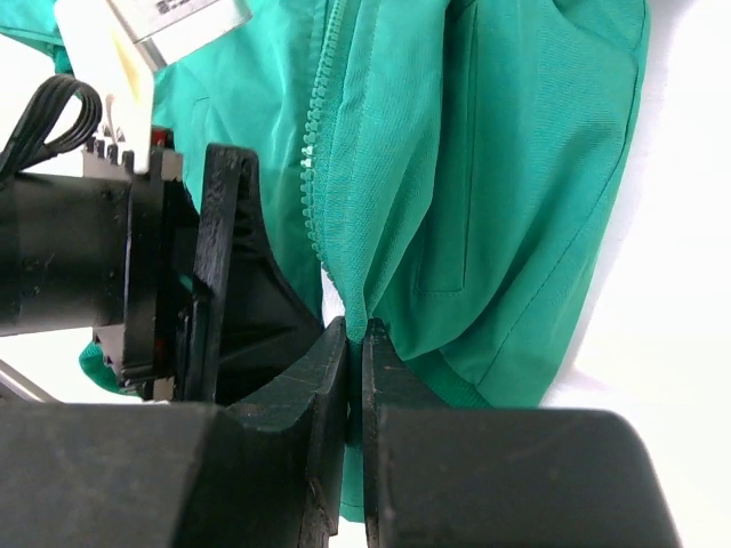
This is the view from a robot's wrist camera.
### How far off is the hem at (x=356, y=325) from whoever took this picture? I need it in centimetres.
The hem at (x=356, y=325) sits about 13.5 cm away.

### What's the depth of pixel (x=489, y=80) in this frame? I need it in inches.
7.5 in or so.

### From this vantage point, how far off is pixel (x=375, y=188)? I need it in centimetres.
Somewhere near 14.7 cm.

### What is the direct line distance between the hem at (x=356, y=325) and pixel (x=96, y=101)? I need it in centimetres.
12.3 cm

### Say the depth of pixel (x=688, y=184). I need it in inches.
Pixel (x=688, y=184) sits about 6.7 in away.

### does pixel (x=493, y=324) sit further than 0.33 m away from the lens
no

